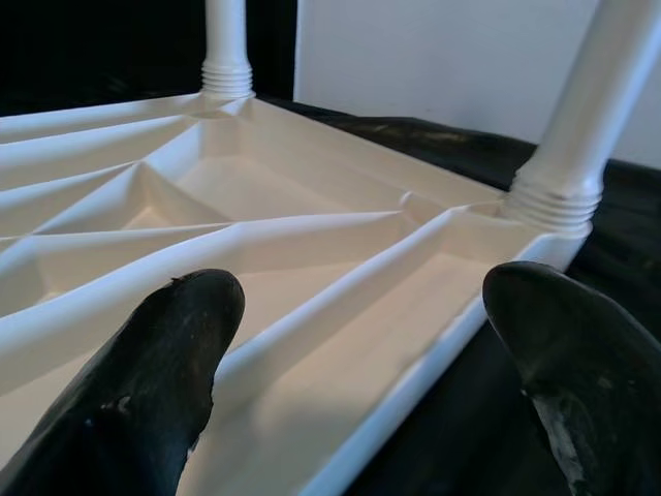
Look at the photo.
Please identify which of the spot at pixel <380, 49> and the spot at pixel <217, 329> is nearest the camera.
spot at pixel <217, 329>
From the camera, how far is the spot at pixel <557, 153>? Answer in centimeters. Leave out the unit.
25.3
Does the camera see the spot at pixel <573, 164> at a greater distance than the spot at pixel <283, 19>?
No.
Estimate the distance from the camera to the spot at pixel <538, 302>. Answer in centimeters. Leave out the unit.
8.2
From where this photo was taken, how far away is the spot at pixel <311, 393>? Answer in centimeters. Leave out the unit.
16.4
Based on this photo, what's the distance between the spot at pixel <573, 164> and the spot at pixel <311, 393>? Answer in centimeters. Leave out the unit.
20.5
